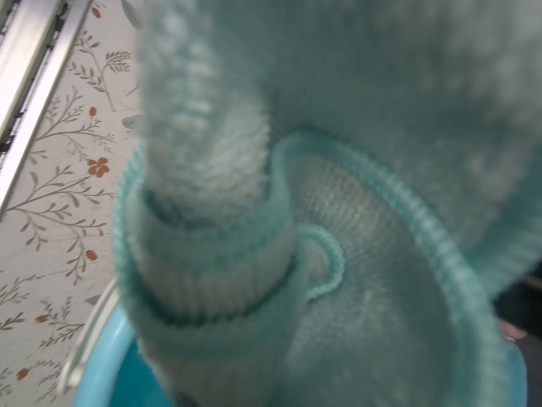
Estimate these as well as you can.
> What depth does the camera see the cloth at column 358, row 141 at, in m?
0.059
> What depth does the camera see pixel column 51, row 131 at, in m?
0.192
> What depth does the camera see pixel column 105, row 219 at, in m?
0.218
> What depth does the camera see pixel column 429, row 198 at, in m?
0.060
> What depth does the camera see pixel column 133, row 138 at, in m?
0.233
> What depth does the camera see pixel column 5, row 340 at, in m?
0.181
